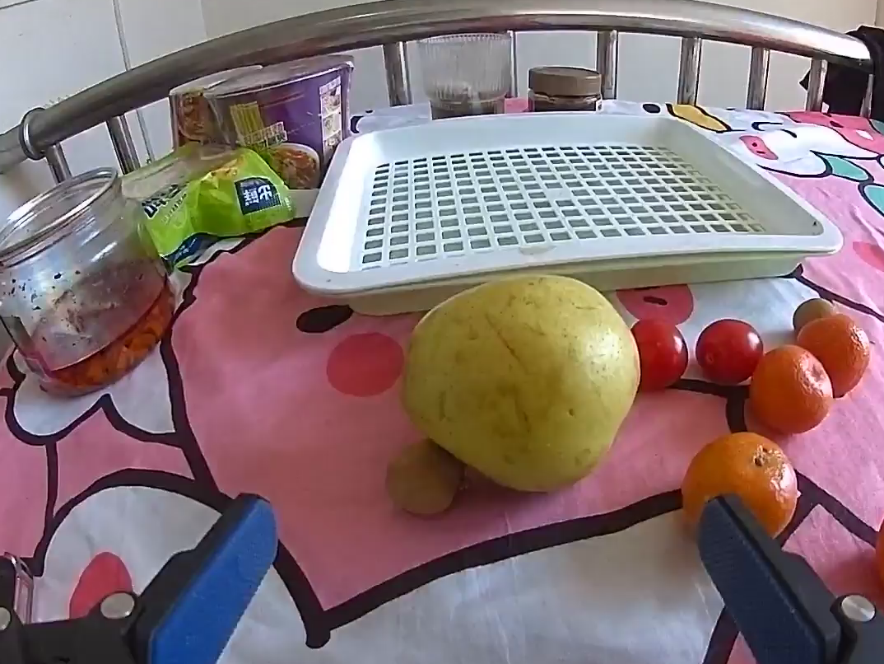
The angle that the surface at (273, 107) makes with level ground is 83 degrees.
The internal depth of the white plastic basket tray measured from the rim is 27 mm.
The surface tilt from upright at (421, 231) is 90 degrees.
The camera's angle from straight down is 51 degrees.
